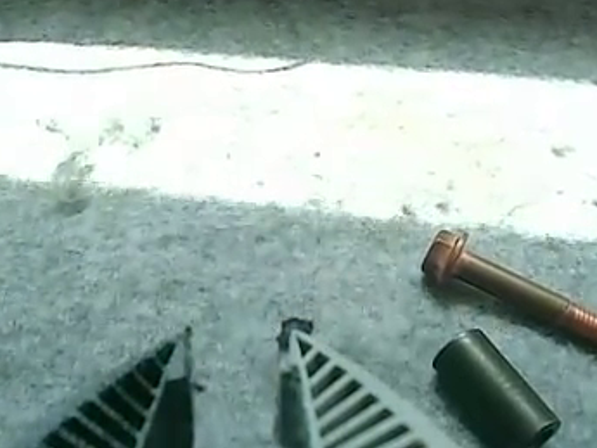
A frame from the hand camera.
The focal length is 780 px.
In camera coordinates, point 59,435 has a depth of 4.0 in.
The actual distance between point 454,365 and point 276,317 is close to 2.2 in.
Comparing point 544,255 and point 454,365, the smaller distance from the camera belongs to point 454,365.
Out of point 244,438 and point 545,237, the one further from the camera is point 545,237.
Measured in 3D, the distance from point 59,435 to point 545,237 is 8.7 in.
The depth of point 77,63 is 13.2 in.
